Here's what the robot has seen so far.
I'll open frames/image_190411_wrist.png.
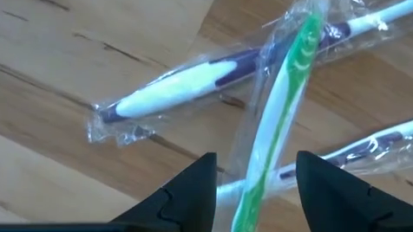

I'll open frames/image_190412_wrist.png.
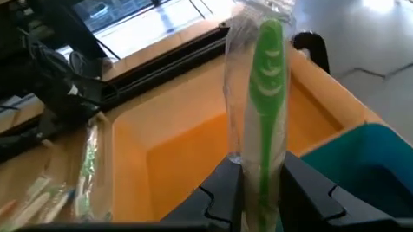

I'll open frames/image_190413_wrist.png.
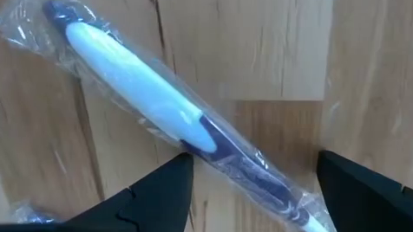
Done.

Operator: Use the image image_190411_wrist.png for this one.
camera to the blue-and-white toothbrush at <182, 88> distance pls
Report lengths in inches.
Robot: Depth: 4.9 inches.
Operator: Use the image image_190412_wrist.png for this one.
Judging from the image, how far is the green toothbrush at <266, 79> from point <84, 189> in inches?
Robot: 14.9 inches or so.
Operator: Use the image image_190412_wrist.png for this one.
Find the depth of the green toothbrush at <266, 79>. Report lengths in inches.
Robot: Its depth is about 3.0 inches.
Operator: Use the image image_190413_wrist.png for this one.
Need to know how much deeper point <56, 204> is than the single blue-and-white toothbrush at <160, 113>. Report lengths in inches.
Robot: Something like 0.9 inches.
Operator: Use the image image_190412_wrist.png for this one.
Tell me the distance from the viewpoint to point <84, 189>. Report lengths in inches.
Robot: Roughly 15.5 inches.
